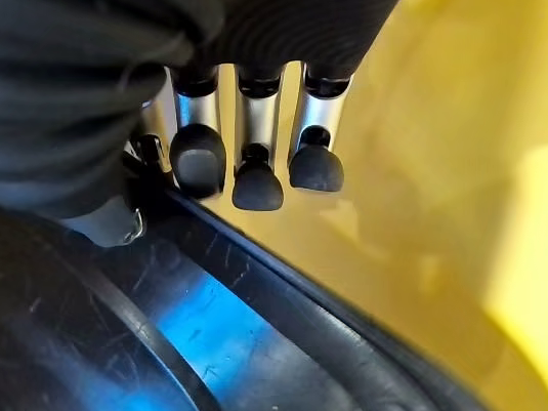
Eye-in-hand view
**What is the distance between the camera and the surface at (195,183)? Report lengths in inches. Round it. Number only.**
4

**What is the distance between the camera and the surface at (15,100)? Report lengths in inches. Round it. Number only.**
2

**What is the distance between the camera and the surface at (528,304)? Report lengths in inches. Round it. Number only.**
8

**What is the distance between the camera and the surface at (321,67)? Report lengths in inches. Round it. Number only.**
4

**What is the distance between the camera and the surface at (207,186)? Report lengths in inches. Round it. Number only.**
4

